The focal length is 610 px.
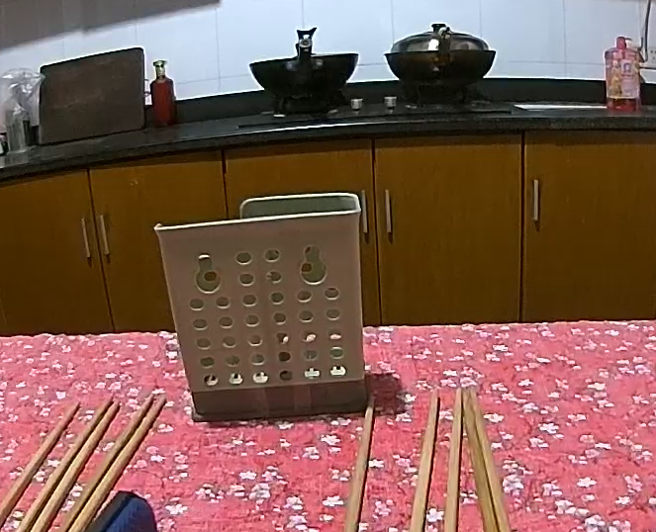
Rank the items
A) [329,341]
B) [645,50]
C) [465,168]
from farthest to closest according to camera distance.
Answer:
[645,50] > [465,168] > [329,341]

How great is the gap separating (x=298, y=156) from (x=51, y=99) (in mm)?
1106

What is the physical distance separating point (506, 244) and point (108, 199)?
106.6 centimetres

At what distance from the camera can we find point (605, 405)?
39.5cm

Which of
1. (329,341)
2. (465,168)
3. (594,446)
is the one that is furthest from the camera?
(465,168)

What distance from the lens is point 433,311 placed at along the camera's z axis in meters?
1.61

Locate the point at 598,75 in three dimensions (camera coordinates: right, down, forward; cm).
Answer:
(92.6, -69.2, 193.1)

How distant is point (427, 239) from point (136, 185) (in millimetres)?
781

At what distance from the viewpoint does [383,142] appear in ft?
4.93

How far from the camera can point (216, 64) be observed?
2.02 meters

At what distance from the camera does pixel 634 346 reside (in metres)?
0.48

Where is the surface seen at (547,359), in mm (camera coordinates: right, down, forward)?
(180, 76, 475)

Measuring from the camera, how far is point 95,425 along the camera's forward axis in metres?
0.43

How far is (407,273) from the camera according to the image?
158.8 cm

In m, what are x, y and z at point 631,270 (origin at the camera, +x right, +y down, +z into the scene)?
(0.837, 0.001, 1.546)

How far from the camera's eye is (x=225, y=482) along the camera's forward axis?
0.35 m

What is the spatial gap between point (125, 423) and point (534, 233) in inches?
52.04

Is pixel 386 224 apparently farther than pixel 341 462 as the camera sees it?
Yes

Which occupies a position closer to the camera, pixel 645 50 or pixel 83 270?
pixel 83 270

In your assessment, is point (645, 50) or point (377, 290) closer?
point (377, 290)

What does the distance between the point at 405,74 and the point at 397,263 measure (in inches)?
22.27

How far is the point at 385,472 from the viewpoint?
0.35 meters

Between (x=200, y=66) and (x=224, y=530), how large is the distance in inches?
76.53
